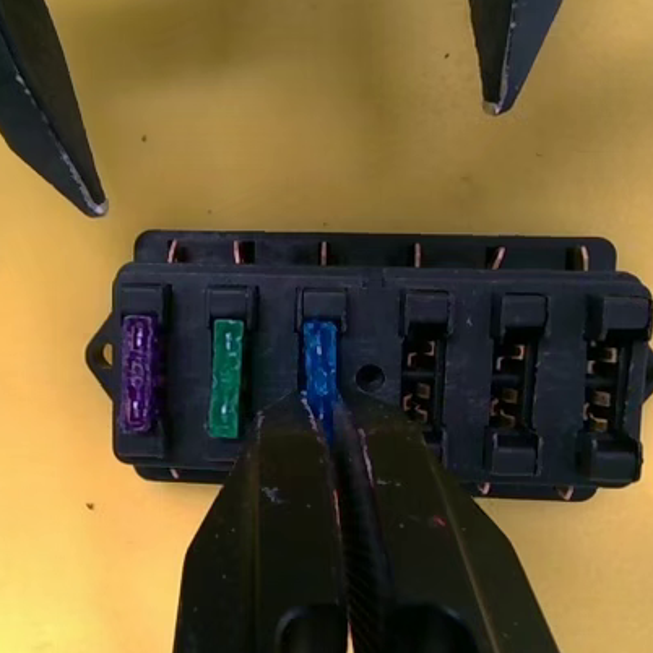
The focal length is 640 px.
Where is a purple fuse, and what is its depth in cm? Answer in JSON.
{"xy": [142, 372], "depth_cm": 11.1}
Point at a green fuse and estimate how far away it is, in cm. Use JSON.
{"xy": [228, 379], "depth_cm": 11.0}
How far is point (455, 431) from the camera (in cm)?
11.1
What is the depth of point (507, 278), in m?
0.11
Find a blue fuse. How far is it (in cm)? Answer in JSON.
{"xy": [319, 363], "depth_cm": 10.3}
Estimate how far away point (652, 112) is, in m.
0.12
